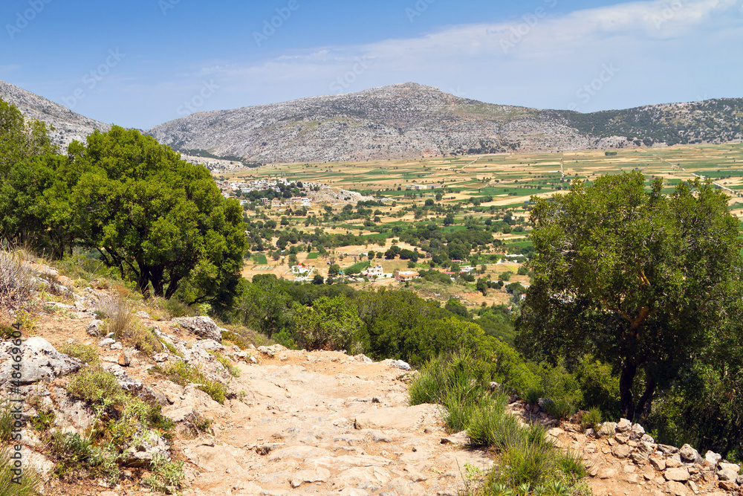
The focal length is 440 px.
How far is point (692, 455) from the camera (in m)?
6.609
